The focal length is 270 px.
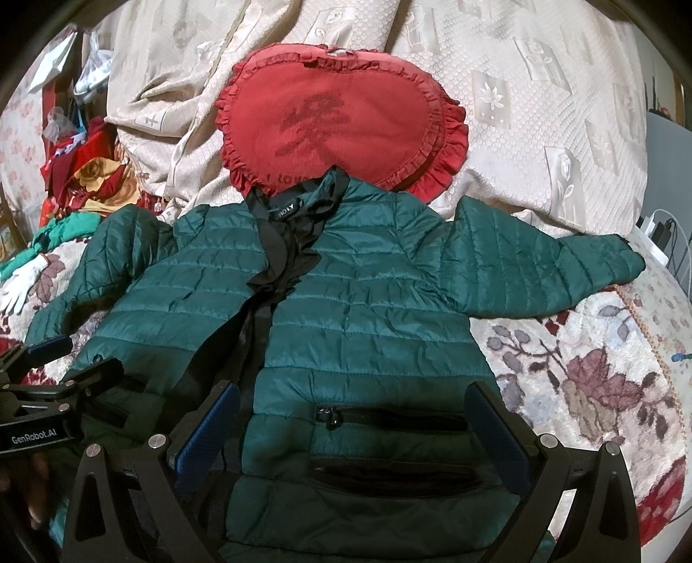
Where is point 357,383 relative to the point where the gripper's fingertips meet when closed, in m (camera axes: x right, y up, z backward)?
(0.005, -0.022, -0.065)

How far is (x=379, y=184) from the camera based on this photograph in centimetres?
40.0

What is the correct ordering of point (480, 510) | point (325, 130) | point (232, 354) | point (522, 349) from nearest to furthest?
point (480, 510), point (232, 354), point (522, 349), point (325, 130)

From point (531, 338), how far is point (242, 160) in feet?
1.697

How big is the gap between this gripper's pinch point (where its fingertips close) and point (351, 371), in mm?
74

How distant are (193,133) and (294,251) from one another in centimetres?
37.7

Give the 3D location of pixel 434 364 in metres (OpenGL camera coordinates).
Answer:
(0.072, -0.049, -0.212)

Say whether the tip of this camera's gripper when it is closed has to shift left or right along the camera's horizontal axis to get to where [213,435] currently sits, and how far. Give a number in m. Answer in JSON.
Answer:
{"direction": "left", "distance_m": 0.049}

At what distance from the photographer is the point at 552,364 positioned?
0.249m

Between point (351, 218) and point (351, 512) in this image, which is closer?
point (351, 512)

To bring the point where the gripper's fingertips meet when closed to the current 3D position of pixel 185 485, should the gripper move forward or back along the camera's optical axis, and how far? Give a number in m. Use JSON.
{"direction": "back", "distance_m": 0.077}

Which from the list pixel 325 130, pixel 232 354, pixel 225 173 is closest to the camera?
pixel 232 354

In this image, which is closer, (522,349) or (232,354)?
(232,354)

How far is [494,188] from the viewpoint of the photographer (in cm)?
36.5

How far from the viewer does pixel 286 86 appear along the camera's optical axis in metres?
0.304

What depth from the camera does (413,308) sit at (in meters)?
0.277

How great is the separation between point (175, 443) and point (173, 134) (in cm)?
69.9

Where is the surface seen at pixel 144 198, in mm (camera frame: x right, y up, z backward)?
(-518, 272, -491)

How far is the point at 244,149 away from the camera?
36.9 cm

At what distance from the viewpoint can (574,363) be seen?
0.859 ft

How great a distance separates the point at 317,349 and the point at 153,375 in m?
0.155

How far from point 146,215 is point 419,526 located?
1.677ft

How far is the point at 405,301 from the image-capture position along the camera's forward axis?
0.937 feet

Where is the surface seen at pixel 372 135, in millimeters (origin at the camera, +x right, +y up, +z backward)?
(36, 261, -349)

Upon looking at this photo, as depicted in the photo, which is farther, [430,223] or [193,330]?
[430,223]

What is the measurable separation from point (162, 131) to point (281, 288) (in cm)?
56.5

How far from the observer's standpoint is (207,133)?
0.418 meters
